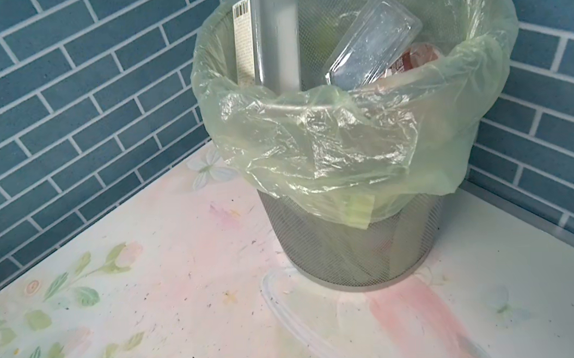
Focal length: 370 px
Question: What distance separates point column 214, row 180 from the camera?
[A] 64 cm [B] 103 cm [C] 40 cm [D] 25 cm
Answer: A

Question: Tell me the distance from the camera to point column 30, row 176.
[A] 40 cm [B] 57 cm
Answer: B

Question: So how far away from us is point column 220, row 268 in this picture?
[A] 34 cm [B] 52 cm
Answer: B

Question: how far between point column 449, row 142 and point column 304, row 328
[A] 29 cm [B] 17 cm [C] 10 cm [D] 6 cm
Answer: A

Question: Estimate depth: point column 31, row 199.
[A] 59 cm [B] 118 cm [C] 30 cm
Answer: A

